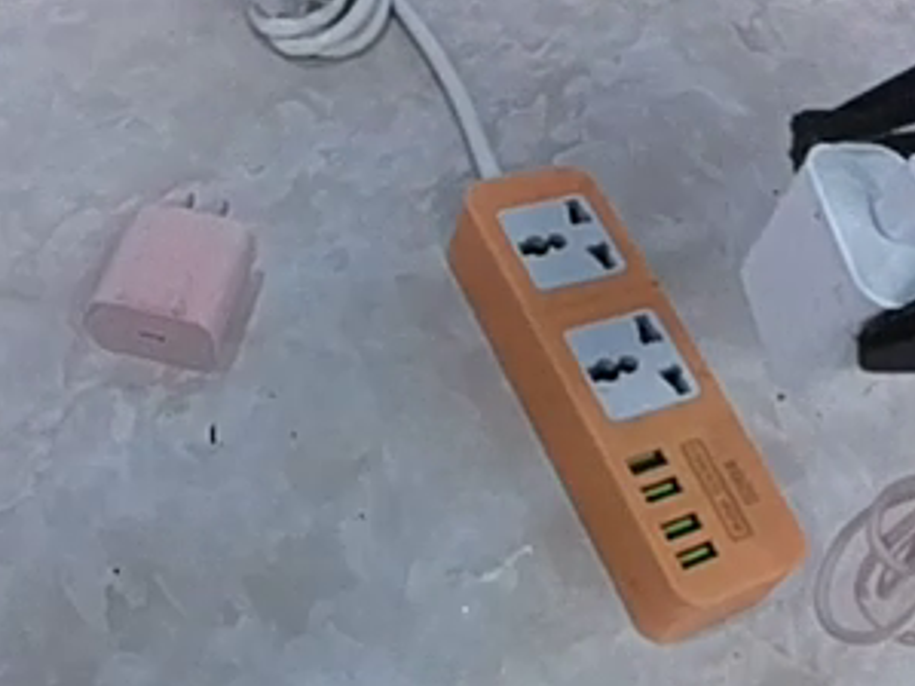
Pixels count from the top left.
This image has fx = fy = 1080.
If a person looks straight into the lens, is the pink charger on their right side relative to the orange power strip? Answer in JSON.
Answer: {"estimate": "yes"}
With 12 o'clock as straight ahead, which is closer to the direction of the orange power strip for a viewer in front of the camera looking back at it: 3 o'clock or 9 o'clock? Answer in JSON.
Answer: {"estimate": "9 o'clock"}
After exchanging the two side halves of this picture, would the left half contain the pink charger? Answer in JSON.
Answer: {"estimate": "no"}
